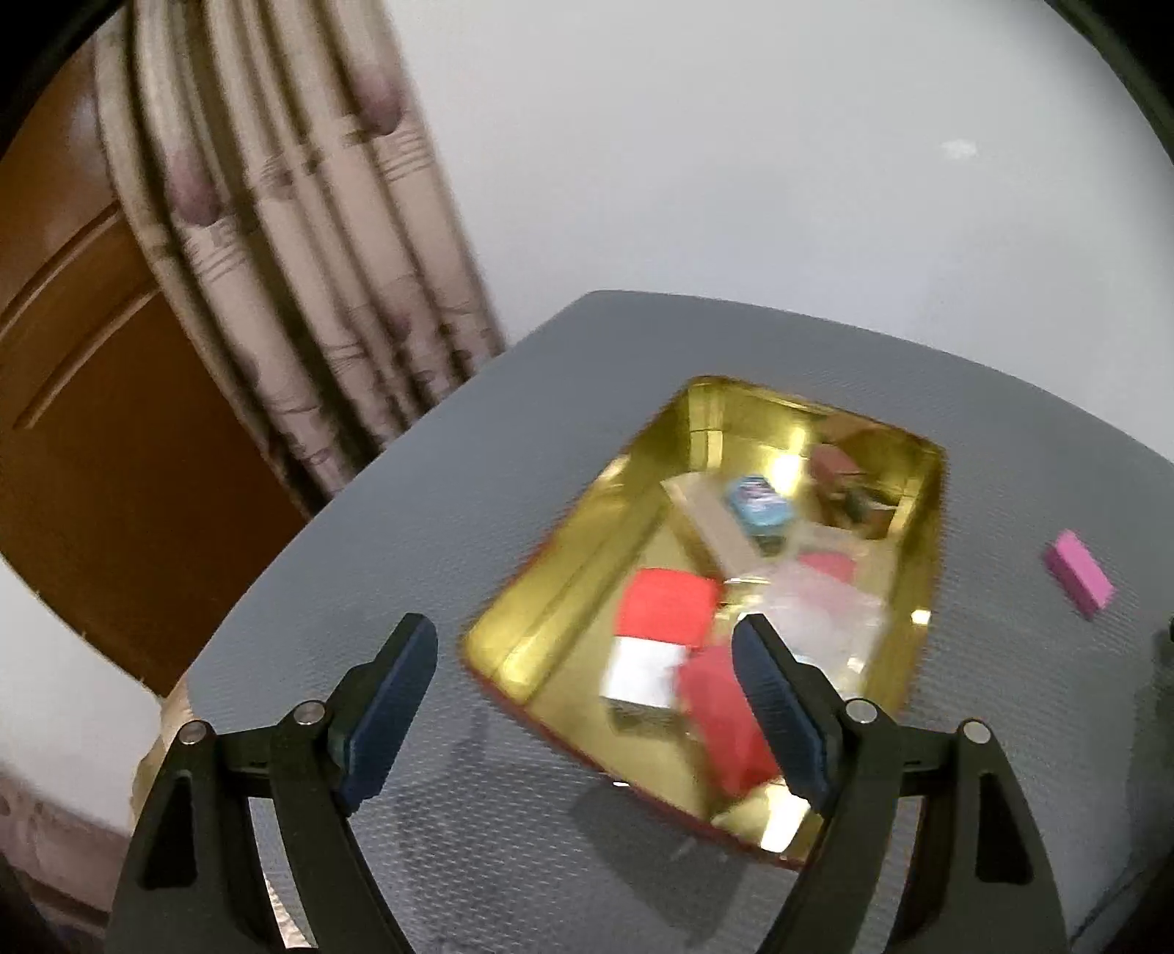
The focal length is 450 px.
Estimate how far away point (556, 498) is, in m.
0.298
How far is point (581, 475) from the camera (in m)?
0.308
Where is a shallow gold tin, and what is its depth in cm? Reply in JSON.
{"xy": [540, 647], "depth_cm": 21.7}
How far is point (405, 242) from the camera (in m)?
0.590
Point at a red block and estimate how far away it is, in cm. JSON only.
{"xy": [666, 604], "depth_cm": 19.8}
